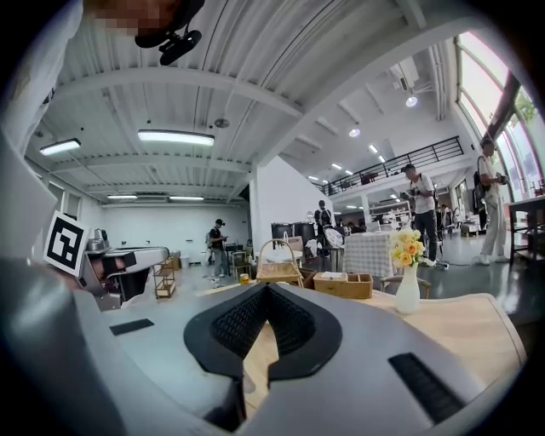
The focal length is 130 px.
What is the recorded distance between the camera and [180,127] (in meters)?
1.605

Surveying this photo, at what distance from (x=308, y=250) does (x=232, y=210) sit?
140.92 inches

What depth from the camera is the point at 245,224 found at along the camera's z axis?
17.448 ft

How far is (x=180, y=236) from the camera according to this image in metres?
4.403

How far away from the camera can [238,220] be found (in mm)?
5259

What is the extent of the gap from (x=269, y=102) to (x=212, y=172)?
2515 millimetres

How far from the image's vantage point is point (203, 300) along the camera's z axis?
2.68 inches

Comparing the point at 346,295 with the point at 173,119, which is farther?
the point at 173,119

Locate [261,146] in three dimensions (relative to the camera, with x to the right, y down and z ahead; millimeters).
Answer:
(-178, -1509, 2465)

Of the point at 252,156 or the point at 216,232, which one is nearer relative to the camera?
the point at 252,156

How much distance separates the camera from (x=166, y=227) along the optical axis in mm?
4168

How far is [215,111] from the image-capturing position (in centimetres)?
146.2

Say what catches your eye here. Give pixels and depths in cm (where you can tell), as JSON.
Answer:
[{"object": "vase", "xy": [407, 293]}, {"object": "box", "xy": [341, 283], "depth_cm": 57.6}, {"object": "basket", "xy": [277, 266], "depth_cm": 60.6}]

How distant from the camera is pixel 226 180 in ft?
12.682

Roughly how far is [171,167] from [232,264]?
307.4 cm

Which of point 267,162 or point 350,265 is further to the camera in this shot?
point 267,162

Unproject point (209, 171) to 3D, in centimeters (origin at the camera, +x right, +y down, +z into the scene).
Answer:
(-156.1, -124.3, 304.6)

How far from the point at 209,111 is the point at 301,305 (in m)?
2.313
